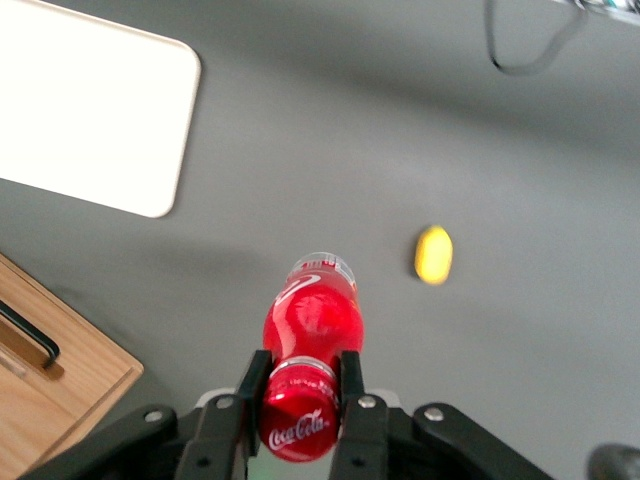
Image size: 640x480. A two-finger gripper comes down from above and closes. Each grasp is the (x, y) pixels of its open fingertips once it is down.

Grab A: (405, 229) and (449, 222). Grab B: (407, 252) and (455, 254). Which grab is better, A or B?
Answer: B

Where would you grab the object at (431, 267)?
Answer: [[408, 251], [453, 257]]

